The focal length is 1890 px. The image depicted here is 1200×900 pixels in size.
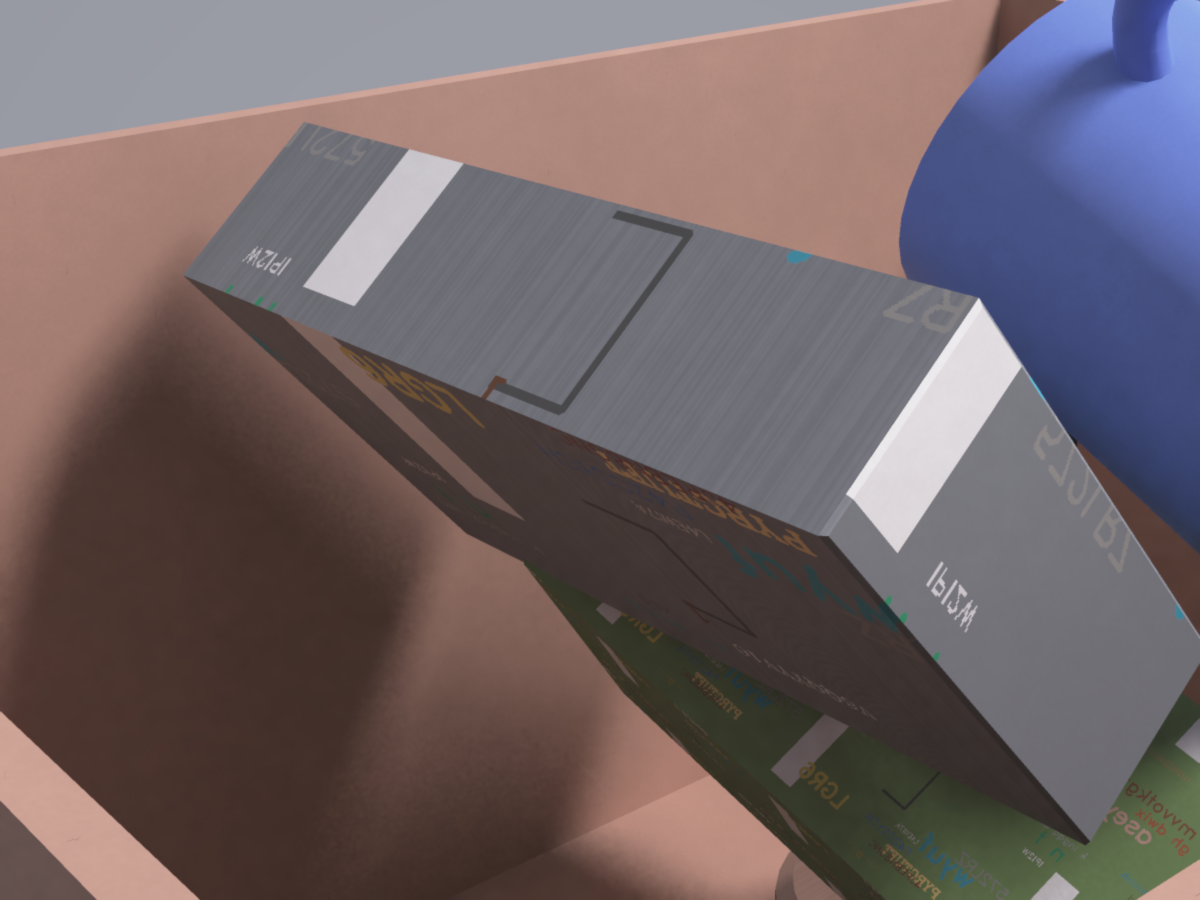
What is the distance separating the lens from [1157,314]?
330mm

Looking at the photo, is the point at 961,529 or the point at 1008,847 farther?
the point at 1008,847

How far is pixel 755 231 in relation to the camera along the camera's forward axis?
0.508 metres

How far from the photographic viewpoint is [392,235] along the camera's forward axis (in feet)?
1.113

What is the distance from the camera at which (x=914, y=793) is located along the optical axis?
1.189ft

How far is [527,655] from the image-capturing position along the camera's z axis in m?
0.499

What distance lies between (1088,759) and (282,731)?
21.8 centimetres

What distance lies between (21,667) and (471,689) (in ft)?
0.412

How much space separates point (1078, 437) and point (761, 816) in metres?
0.124

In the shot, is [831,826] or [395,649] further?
[395,649]

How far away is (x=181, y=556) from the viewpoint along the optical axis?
42.1 cm

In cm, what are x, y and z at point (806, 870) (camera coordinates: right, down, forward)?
(5.0, 10.1, 45.7)

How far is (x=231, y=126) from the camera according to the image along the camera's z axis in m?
0.399

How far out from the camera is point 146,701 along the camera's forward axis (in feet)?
1.400

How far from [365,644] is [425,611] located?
1.8 centimetres

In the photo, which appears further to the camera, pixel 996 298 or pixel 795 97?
pixel 795 97

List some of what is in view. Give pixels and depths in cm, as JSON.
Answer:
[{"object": "box", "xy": [728, 454], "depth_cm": 26.3}]

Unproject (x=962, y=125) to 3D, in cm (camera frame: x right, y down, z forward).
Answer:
(6.9, -6.2, 35.9)
